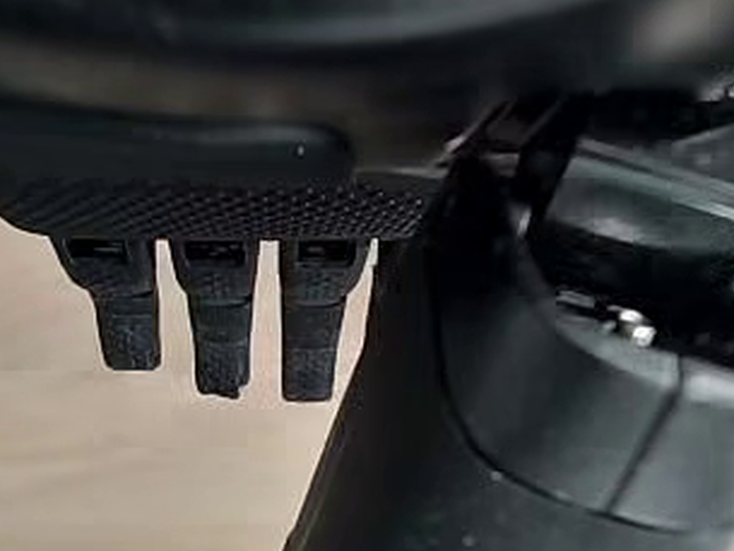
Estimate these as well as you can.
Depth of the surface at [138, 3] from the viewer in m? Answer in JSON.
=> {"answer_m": 0.048}
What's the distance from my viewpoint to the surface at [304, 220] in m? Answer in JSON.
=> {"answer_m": 0.085}
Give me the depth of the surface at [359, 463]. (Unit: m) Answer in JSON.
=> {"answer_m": 0.062}
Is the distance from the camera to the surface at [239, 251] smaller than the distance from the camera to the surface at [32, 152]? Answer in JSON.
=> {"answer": false}
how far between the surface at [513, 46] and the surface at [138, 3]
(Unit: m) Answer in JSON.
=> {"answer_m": 0.025}
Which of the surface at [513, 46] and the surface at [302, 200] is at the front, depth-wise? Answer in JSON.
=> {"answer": "surface at [513, 46]"}
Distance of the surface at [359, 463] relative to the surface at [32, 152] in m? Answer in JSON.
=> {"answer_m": 0.039}
